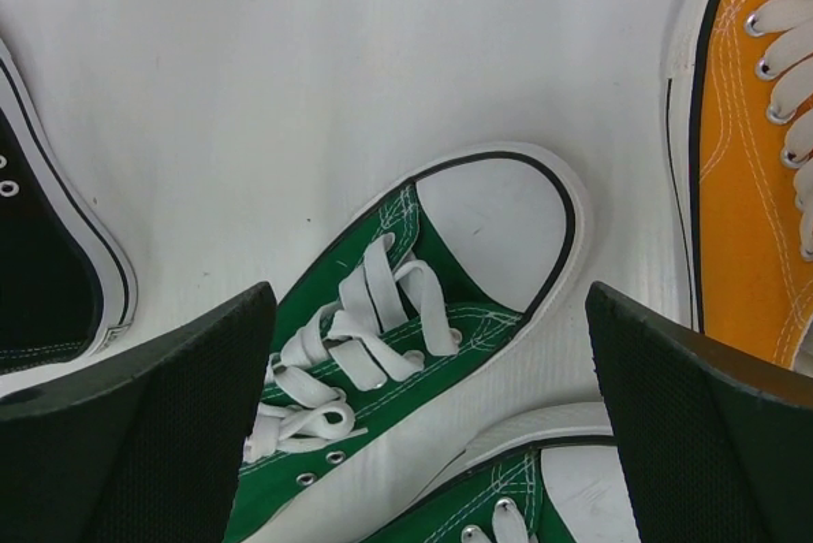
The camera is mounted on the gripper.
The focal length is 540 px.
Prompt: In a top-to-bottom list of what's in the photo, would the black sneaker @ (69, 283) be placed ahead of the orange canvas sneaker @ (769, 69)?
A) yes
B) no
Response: B)

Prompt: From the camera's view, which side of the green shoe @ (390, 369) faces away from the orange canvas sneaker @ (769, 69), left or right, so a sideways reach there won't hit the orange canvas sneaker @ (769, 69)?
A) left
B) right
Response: A)

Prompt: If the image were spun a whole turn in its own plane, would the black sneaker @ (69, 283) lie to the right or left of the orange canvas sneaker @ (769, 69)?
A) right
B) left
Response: B)

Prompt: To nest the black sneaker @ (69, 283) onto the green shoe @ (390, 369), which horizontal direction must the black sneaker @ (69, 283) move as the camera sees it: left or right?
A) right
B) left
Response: A)

